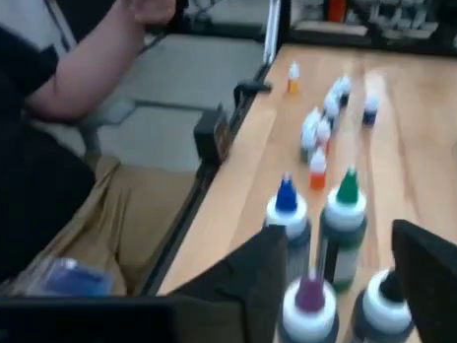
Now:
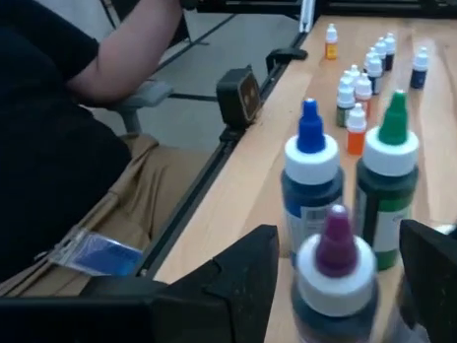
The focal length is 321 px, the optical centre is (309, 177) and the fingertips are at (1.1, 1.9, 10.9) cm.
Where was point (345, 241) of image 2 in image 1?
[316, 294]
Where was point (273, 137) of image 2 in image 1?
[245, 173]
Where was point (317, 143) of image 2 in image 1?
[291, 207]
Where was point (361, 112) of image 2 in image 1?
[322, 157]
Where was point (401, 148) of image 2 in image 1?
[353, 210]
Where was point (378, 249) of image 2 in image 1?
[337, 279]
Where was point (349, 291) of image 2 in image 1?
[317, 327]
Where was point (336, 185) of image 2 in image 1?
[305, 236]
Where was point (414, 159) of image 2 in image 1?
[363, 214]
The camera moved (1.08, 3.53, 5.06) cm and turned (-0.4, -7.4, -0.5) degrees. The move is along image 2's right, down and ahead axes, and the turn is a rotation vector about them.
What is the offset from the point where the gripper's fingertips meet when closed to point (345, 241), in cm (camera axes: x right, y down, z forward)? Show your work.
Match in image 1: (316, 294)
Lens distortion: small
With the camera's turn undone = (316, 294) rotated by (0.4, 7.4, 0.5) degrees = (357, 293)
Disparity in y = 293 - 241 = 52 px
Pixels from centre = 293 - 177 = 116 px
Depth = (focal length * move down - pixels from centre * move ahead) / disparity = (321 * 3.53 - 116 * 5.06) / 52 = (1133.13 - 586.96) / 52 = 546.17 / 52 = 10.5 cm
Right of the camera = (x - centre x) * depth / focal length = (345 - 309) * 10.5 / 321 = 1.2 cm
Down from the camera = (y - centre y) * depth / focal length = (241 - 177) * 10.5 / 321 = 2.1 cm
From the fingertips = (right, down, depth) - fingertips = (1.2, 2.1, 10.5) - (1.1, 1.9, 10.9) = (0.1, 0.2, -0.4) cm
Would the fingertips close on that exact spot? yes
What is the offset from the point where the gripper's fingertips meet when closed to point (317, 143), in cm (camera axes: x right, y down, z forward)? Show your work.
Match in image 1: (291, 207)
Lens distortion: small
With the camera's turn undone = (291, 207) rotated by (0.4, 7.4, 0.5) degrees = (332, 205)
Disparity in y = 205 - 143 = 62 px
Pixels from centre = 205 - 177 = 28 px
Depth = (focal length * move down - pixels from centre * move ahead) / disparity = (321 * 3.53 - 28 * 5.06) / 62 = (1133.13 - 141.68) / 62 = 991.45 / 62 = 16.0 cm
Right of the camera = (x - centre x) * depth / focal length = (317 - 309) * 16.0 / 321 = 0.4 cm
Down from the camera = (y - centre y) * depth / focal length = (143 - 177) * 16.0 / 321 = -1.7 cm
From the fingertips = (right, down, depth) - fingertips = (0.4, -1.7, 16.0) - (1.1, 1.9, 10.9) = (-0.7, -3.6, 5.1) cm
Would the fingertips close on that exact spot? no
